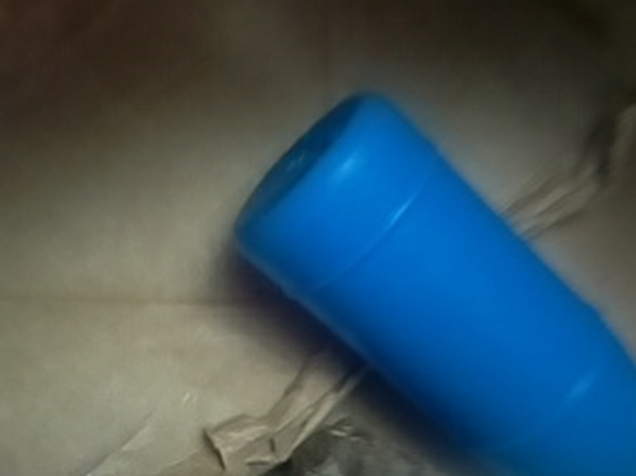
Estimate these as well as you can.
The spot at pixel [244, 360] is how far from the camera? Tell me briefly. 13.2 cm or so.
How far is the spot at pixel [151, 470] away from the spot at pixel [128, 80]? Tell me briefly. Just about 7.5 cm.
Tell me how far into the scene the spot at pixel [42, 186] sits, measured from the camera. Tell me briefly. Roughly 13.1 cm from the viewpoint.
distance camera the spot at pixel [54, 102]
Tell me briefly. 13.4 cm, roughly.
